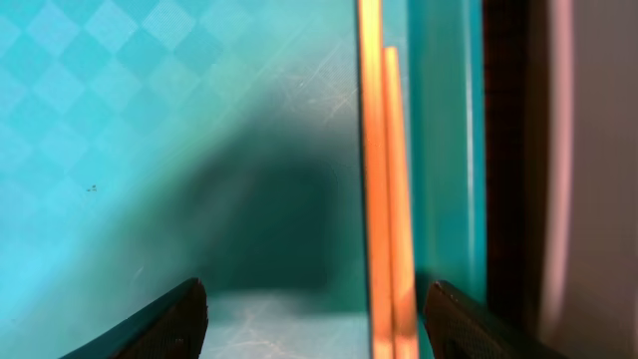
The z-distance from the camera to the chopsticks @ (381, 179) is 4.0 inches.
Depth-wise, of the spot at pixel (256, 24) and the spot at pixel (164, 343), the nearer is the spot at pixel (164, 343).
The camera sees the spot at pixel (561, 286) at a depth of 4.2 inches.
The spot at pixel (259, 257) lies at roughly 4.2 inches from the camera.
